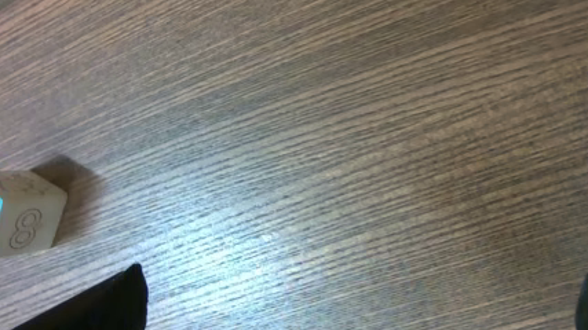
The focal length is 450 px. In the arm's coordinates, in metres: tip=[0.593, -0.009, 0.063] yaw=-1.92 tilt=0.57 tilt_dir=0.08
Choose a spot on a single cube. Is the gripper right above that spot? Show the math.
Single cube: at (2, 215)
Going straight down, the gripper lands at: (412, 242)
Error right in the picture ≈ -0.161 m
Error up in the picture ≈ 0.006 m
Picture right, in the arm's axes = (cos(yaw), sin(yaw)) = (cos(-1.92), sin(-1.92)) = (-0.342, -0.940)
Picture up, in the arm's axes = (-sin(yaw), cos(yaw)) = (0.940, -0.342)
Move = error right × picture right + error up × picture up = -0.161 × (-0.342, -0.940) + 0.006 × (0.940, -0.342) = (0.061, 0.149) m
Target = tip + move = (0.593, -0.009) + (0.061, 0.149) = (0.654, 0.140) m
Length of the move = √(0.061² + 0.149²) = 0.161 m
Lined up (within 0.02 m)? 0.161 ≥ 0.02, so no
